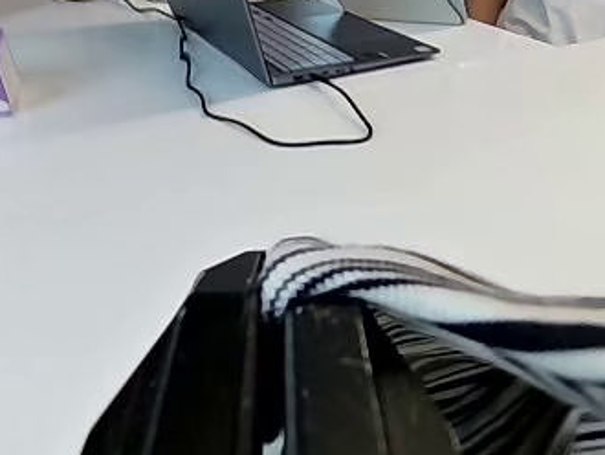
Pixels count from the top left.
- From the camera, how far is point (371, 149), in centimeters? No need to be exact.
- Around 54 cm
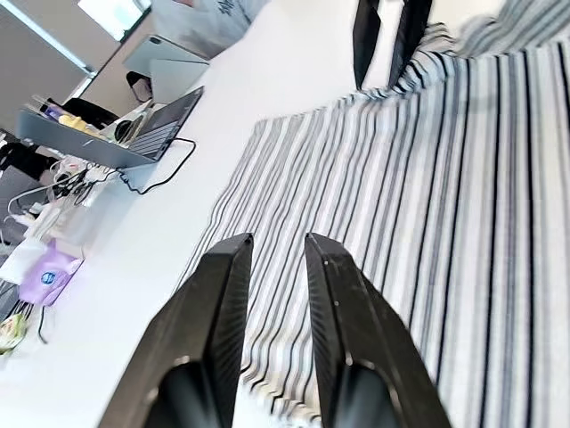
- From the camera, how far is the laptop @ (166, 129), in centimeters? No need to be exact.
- Around 73 cm
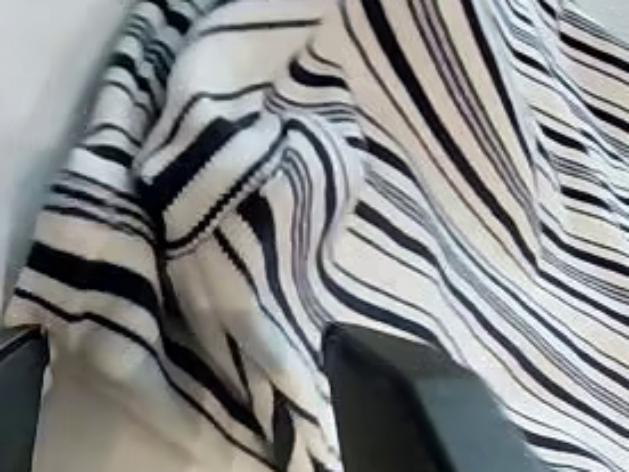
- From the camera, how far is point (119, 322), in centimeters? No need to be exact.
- Around 10 cm
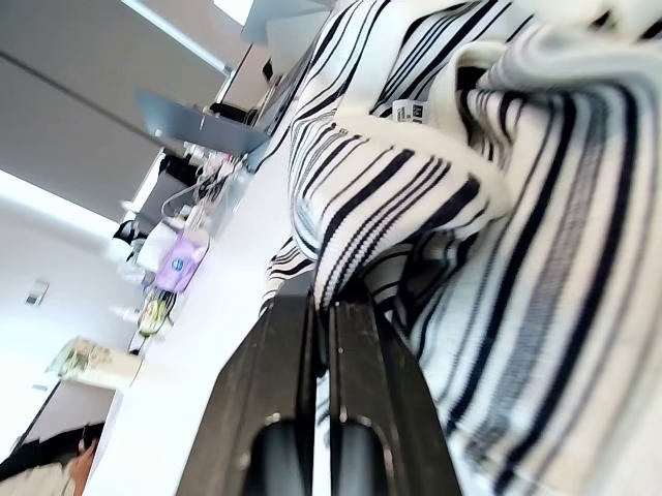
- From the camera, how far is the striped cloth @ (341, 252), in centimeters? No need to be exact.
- Around 8 cm
